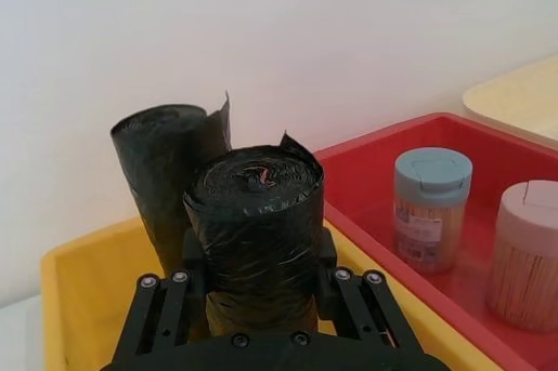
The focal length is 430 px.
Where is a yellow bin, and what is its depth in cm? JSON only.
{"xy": [91, 273], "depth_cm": 30.3}
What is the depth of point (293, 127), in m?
0.40
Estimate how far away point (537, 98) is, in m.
0.46
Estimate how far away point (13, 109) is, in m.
0.30
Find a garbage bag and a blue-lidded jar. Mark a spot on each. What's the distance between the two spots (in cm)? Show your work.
Garbage bag: at (255, 200), depth ≈ 14.3 cm
Blue-lidded jar: at (432, 175), depth ≈ 28.0 cm
Difference across the image ≈ 11.9 cm
Depth difference = 28.0 − 14.3 = 13.7 cm
Straight-line distance = √(difference across the image² + depth difference²) = √(11.9² + 13.7²) = 18.1 cm
